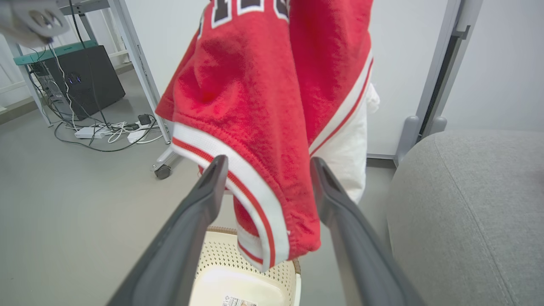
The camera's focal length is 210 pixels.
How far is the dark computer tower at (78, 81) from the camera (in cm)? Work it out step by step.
True size ≈ 44.8 cm
Edges: (65, 54), (93, 113)
Size in pixels = √((93 - 65)² + (113 - 54)²) = 65 px
Distance = focal length · true size / size in pixels = 210 · 44.8 / 65 = 144.7 cm
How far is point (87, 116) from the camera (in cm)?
154.0
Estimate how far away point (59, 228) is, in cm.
70.9
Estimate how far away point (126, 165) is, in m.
1.00
